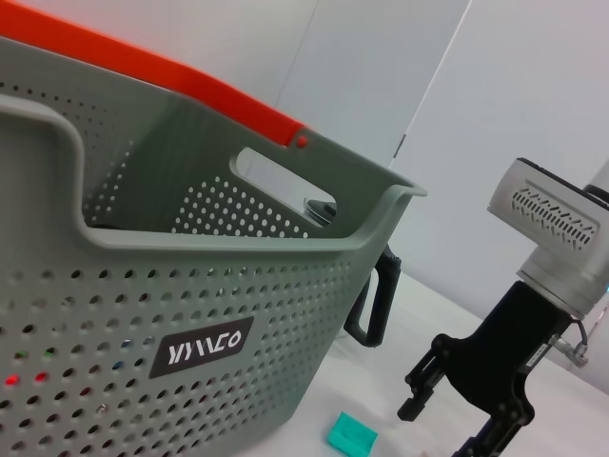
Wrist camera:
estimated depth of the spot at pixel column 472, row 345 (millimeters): 431
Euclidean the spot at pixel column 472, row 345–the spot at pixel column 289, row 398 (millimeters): 145
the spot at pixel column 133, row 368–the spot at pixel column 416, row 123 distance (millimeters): 805
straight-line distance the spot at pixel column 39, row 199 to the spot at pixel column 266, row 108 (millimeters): 324
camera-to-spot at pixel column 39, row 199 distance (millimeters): 166
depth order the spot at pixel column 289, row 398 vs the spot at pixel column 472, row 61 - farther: spot at pixel column 472, row 61
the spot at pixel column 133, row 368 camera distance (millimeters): 233
